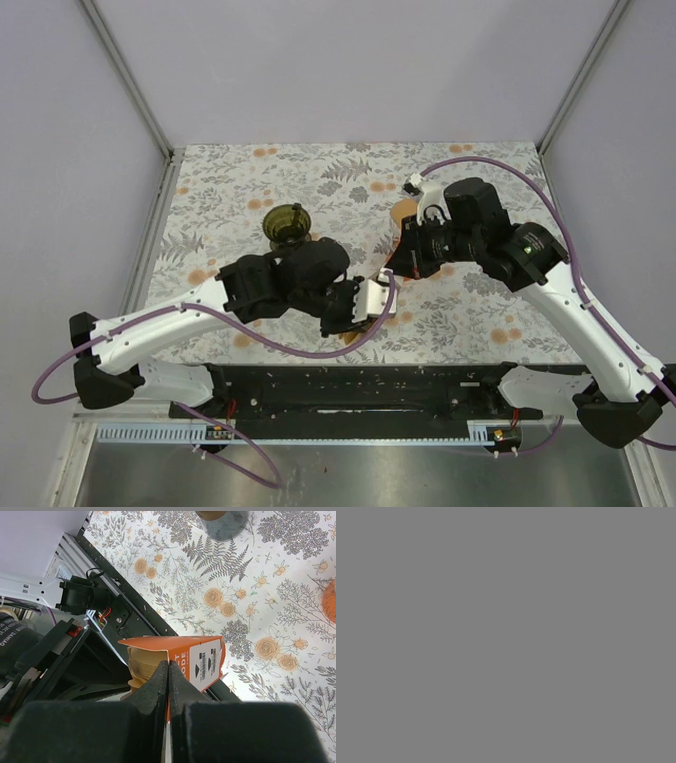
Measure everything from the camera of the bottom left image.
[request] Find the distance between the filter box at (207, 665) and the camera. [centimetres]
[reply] 20.5 centimetres
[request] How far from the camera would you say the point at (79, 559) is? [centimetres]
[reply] 64.8 centimetres
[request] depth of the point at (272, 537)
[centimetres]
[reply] 37.4 centimetres
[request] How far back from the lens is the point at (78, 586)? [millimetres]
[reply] 460 millimetres
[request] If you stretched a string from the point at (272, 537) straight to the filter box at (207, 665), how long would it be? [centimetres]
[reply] 31.1 centimetres
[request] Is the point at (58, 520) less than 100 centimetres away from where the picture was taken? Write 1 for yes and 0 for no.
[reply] 1
